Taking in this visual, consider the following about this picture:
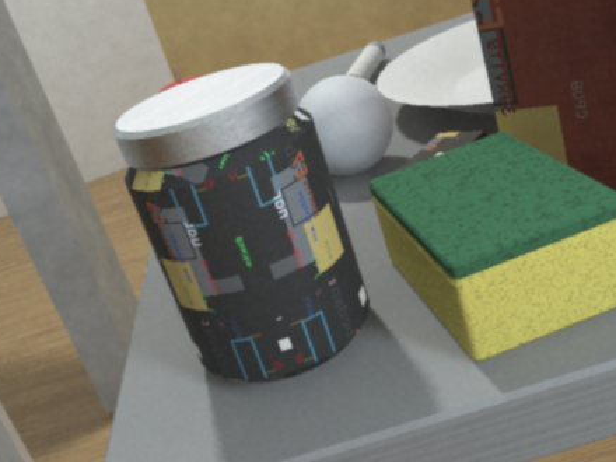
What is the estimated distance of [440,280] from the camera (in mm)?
297

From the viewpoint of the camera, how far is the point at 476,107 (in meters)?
0.484

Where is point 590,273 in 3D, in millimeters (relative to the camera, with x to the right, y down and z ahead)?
(96, 15, 288)

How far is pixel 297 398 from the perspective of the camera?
0.307 metres

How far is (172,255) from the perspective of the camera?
303mm

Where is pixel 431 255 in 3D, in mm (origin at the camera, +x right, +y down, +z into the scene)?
(43, 9, 296)

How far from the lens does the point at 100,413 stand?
1728 millimetres

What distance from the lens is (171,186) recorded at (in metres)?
0.286

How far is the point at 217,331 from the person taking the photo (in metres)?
0.310

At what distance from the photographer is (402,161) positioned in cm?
49.2

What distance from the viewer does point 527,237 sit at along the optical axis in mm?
279

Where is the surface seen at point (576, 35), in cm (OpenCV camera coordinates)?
(11.1, -8.1, 35.4)
